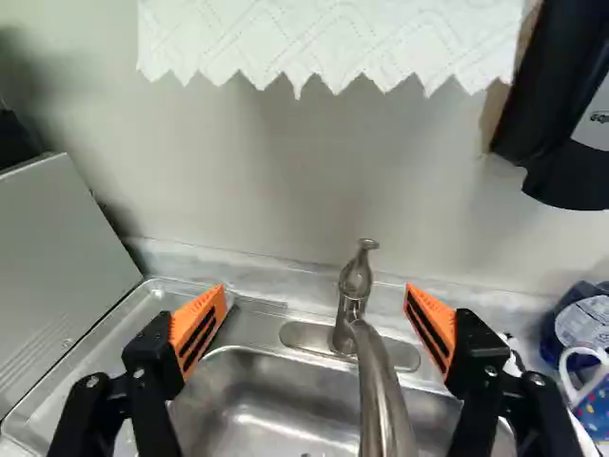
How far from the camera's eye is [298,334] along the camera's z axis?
44.1 cm

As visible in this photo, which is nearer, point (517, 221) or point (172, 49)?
point (172, 49)

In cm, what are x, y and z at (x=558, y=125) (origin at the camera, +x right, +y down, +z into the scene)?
(22.0, -10.3, 19.4)

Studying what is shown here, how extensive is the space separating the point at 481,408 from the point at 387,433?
0.383 feet

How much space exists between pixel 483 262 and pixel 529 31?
31.4 cm

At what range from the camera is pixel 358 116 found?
0.299 meters

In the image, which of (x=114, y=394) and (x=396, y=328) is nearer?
(x=114, y=394)

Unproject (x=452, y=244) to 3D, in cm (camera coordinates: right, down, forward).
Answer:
(23.5, 0.8, 38.0)

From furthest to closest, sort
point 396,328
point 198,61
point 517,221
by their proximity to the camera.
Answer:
point 396,328, point 517,221, point 198,61

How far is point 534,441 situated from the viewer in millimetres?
83

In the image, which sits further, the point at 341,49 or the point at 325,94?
the point at 325,94

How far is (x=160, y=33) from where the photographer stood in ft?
0.402

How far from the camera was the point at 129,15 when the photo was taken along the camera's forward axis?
0.920 ft

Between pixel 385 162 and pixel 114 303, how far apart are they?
0.591 meters

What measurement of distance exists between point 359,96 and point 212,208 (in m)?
0.325

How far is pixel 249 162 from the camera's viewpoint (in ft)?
1.212

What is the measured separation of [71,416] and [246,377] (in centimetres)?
43.6

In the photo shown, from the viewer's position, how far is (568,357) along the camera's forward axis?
1.064 feet

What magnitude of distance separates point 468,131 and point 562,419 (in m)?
0.304

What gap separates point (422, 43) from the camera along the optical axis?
0.324ft

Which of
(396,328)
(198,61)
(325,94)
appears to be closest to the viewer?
(198,61)

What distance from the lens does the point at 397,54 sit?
0.103 m

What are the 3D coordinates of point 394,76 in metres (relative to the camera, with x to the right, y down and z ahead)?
(0.039, -0.078, 0.107)
